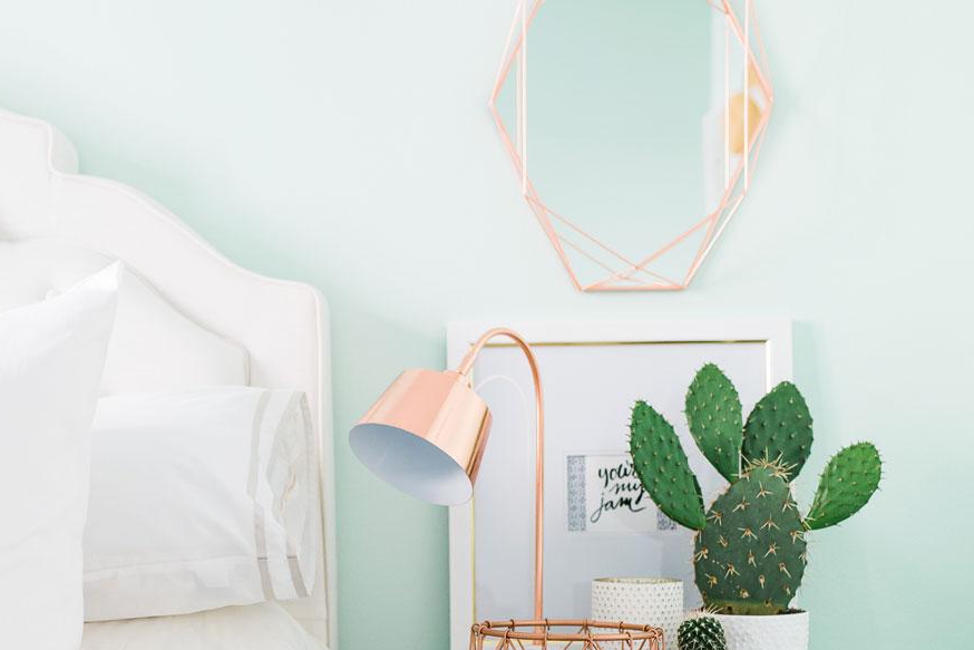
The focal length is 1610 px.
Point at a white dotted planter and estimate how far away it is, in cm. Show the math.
Location: (642, 609)
Edge pixels: (595, 579), (677, 636)
Size in pixels = √((677 − 595)² + (636 − 579)²) = 100 px
Actual size ≈ 11.7 cm
Depth = focal length × actual size / size in pixels = 1610 × 11.7 / 100 = 188.4 cm
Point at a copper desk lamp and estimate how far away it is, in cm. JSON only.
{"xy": [445, 475], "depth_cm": 176.5}
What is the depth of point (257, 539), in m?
1.809
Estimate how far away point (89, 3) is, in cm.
216.0
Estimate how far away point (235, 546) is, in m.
1.796
